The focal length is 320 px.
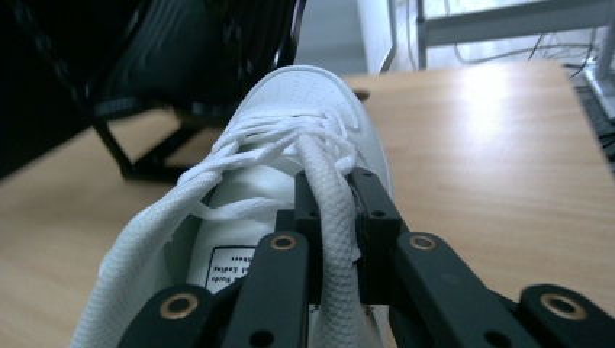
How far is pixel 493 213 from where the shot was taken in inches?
9.16

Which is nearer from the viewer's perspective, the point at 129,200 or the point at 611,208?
the point at 611,208

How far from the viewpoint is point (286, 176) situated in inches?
5.59

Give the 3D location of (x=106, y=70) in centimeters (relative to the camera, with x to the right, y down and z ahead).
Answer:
(-24.8, -13.0, 38.9)

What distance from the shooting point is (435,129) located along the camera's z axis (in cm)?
33.8

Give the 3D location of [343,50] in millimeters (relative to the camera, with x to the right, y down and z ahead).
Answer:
(202, -684, 1722)

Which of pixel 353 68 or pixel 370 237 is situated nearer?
pixel 370 237

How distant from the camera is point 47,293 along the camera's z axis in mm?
284

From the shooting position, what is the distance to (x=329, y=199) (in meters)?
0.09

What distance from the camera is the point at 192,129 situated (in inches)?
18.94

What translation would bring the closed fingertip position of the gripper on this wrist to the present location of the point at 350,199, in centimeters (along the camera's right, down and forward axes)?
(0.4, -0.1, -2.1)

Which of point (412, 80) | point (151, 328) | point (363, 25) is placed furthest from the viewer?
point (363, 25)

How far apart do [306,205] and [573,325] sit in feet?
0.20

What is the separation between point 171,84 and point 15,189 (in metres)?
0.39

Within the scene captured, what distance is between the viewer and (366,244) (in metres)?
0.08

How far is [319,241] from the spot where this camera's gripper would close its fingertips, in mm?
32

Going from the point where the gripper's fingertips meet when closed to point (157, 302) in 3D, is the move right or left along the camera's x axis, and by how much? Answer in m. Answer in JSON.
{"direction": "left", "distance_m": 0.036}

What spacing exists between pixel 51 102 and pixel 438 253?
810 mm

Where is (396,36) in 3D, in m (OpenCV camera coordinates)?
(0.569, -0.866, 1.969)

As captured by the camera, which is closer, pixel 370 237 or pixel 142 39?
pixel 370 237

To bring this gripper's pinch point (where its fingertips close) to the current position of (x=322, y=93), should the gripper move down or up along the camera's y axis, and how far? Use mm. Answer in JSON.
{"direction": "up", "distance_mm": 58}

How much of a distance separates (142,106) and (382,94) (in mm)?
300

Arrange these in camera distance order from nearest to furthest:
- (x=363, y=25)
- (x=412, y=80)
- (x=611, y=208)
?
(x=611, y=208), (x=412, y=80), (x=363, y=25)

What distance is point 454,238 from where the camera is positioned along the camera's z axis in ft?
0.74

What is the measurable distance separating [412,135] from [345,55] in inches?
60.13

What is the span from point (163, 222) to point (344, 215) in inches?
2.02

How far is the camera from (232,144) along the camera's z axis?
0.504 ft
